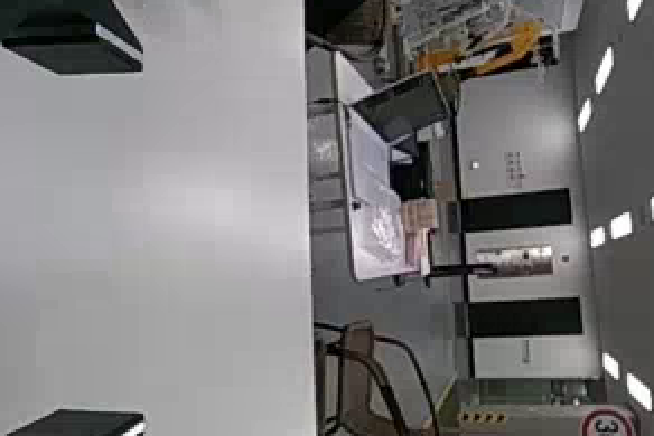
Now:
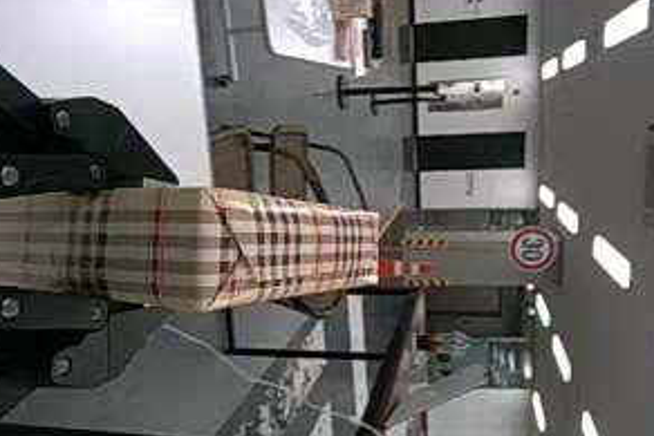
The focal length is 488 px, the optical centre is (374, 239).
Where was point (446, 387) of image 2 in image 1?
out of view
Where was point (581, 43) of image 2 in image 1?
[626, 215]
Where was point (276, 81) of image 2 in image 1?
[339, 268]
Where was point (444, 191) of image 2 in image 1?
[499, 358]
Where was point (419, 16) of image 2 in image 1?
[466, 192]
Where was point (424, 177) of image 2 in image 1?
[477, 344]
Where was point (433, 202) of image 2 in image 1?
[488, 370]
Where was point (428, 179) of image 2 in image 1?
[482, 347]
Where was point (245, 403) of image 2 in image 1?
out of view
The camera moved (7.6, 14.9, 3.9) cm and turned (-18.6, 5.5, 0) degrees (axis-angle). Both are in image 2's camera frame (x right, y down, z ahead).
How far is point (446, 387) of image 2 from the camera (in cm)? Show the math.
Match in image 1: out of view, so can't triangulate
Estimated depth: about 120.4 cm
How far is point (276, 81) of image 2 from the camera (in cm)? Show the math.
Match in image 1: (339, 268)
Lens distortion: small
Corrected for the turn = (339, 268) rotated by (18.6, -5.5, 0) degrees = (289, 106)
Shift in y = 106 - 81 = 25 px
Pixels from centre = 106 - 239 = -133 px
Depth = (focal length * move down - pixels from centre * move ahead) / shift = (488 * 14.9 - (-133) * 3.9) / 25 = (7271.2 - (-518.7)) / 25 = 7789.9 / 25 = 311.6 cm
